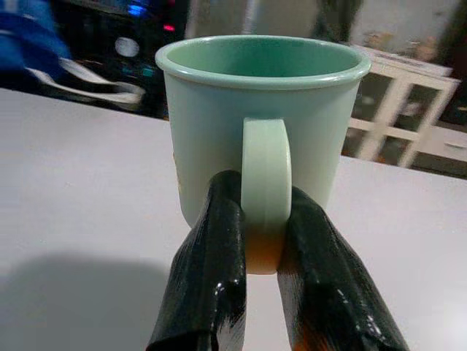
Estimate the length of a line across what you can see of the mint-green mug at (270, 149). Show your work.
Physical span ≈ 7.5 cm
Edges: (169, 117), (334, 170)
Apparent span = √((334 − 169)² + (170 − 117)²) = 173 px
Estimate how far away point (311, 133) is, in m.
0.107
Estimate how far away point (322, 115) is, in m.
0.104
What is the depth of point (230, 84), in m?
0.092
